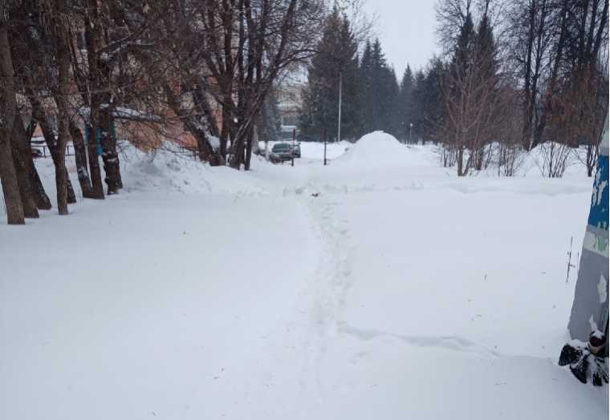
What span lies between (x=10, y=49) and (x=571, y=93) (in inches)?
641

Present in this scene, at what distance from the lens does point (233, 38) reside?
559 inches

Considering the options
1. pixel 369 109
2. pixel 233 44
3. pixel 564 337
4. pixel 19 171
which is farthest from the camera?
pixel 369 109

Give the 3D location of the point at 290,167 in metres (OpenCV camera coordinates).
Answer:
(-0.79, -2.43, 23.20)

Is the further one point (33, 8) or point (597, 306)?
point (33, 8)

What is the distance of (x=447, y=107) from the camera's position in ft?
48.0

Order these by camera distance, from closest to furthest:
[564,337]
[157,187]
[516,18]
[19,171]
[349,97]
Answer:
[564,337]
[19,171]
[157,187]
[516,18]
[349,97]

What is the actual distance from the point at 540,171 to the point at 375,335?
14.5 metres

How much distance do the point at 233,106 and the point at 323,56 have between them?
3634mm

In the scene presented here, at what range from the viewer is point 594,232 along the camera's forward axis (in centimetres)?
267

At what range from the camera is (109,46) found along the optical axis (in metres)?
7.64

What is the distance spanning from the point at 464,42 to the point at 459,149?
11.3 metres

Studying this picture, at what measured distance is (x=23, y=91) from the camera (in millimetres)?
6020

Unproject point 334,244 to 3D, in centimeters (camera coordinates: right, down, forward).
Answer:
(47, 56, 659)

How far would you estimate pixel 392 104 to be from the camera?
68.0 m

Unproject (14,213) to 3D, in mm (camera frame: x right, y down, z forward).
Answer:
(-4334, 54, 6113)

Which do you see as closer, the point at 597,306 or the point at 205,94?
the point at 597,306

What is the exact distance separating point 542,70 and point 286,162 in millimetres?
18088

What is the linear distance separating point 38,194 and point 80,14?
3.43m

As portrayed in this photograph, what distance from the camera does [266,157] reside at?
29.2 meters

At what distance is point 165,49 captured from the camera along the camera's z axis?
7.84 metres

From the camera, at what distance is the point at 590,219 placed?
273 cm

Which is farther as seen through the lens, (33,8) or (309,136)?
(309,136)
